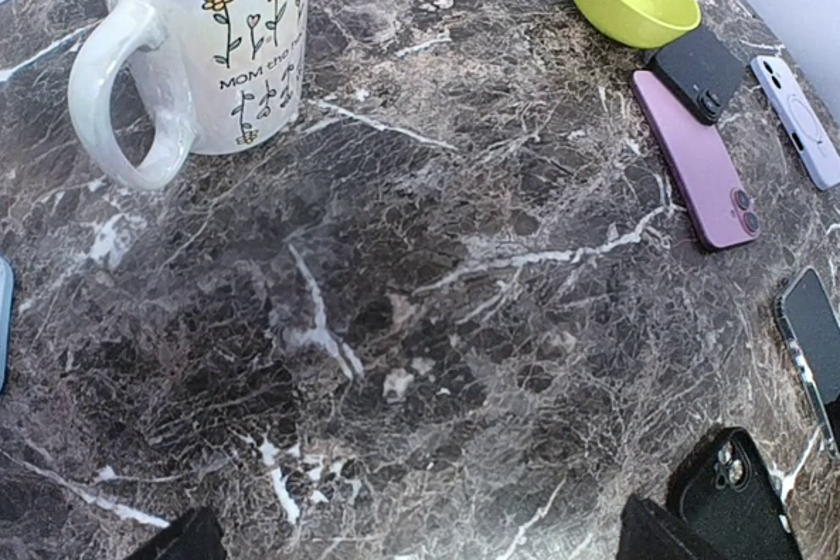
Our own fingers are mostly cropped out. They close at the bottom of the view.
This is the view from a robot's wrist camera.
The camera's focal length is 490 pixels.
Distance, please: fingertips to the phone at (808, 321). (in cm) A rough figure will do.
36 centimetres
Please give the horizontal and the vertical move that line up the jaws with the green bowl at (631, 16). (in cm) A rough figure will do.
15 centimetres to the right and 14 centimetres up
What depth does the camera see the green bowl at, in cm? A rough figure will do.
28 centimetres
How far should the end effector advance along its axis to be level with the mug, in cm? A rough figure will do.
11 centimetres
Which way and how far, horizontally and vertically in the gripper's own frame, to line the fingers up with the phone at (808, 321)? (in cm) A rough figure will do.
30 centimetres to the right and 6 centimetres down
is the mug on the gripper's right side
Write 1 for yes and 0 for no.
0
